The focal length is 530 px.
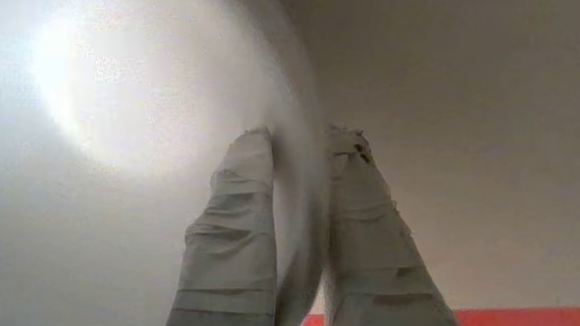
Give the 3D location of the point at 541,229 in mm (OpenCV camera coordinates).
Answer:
(64, 17, 138)

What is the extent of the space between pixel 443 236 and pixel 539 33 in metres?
0.059

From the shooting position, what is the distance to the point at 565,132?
0.452ft

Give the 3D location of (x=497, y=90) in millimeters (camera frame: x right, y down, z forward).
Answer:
(54, -19, 142)

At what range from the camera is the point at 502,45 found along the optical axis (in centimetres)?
14.2

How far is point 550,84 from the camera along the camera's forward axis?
139 millimetres

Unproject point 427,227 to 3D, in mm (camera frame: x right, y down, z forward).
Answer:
(37, 17, 144)

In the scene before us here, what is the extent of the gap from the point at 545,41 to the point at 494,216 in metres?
0.047

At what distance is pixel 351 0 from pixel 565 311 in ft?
0.328

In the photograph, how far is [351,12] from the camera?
0.151m

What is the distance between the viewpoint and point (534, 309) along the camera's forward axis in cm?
13.7

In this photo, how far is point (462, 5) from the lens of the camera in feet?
0.475

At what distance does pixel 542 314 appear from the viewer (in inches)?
5.37

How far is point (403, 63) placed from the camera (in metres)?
0.147

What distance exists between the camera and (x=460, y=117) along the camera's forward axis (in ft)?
0.471

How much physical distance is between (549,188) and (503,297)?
0.031 meters

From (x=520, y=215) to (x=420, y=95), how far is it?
1.59 inches

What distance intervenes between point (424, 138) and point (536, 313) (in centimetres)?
5.3
